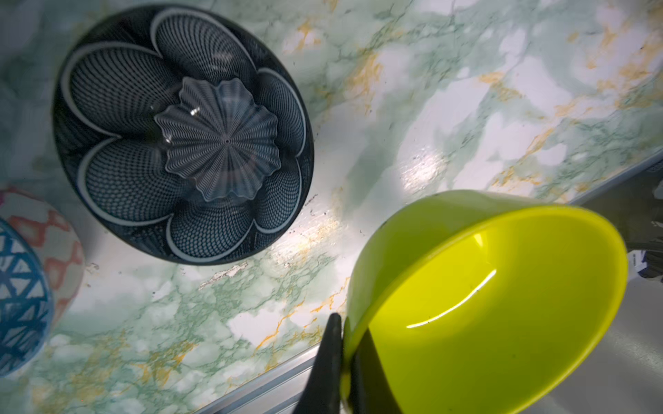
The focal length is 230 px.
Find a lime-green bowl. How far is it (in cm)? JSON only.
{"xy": [484, 304], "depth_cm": 13.1}
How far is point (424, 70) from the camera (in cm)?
17.5
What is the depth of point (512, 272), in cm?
12.3
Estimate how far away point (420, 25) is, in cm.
16.6
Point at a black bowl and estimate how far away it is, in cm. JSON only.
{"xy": [183, 132], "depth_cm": 14.7}
